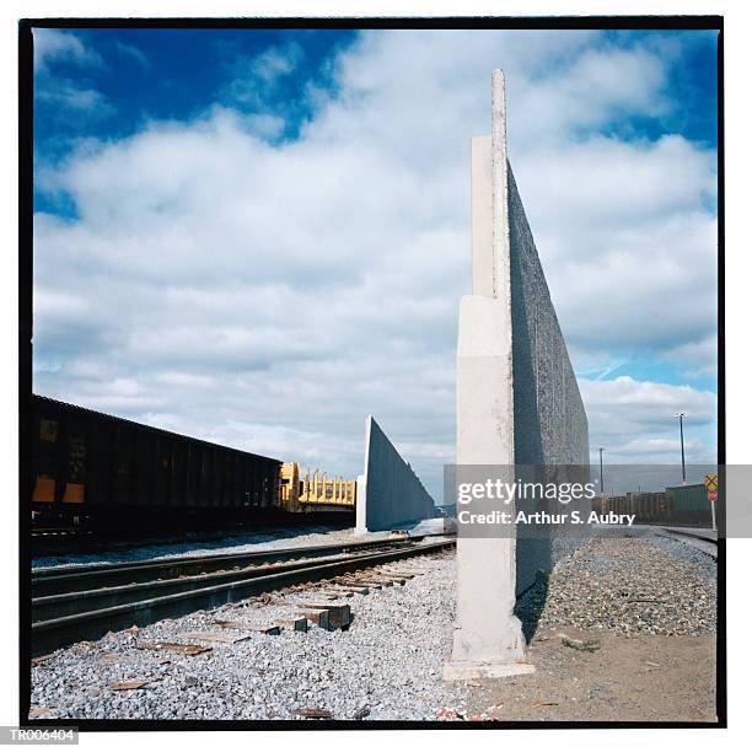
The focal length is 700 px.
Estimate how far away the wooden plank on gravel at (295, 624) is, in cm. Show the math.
Endpoints: (278, 622), (308, 625)
Physical size ≈ 28.6 cm
Size in pixels = √((308 − 278)² + (625 − 622)²) = 30 px
Distance = focal length × physical size / size in pixels = 700 × 28.6 / 30 = 667.3 cm
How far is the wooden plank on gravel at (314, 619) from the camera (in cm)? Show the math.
Endpoints: (298, 612), (328, 613)
Physical size ≈ 29.6 cm
Size in pixels = √((328 − 298)² + (613 − 612)²) = 30 px
Distance = focal length × physical size / size in pixels = 700 × 29.6 / 30 = 690.7 cm
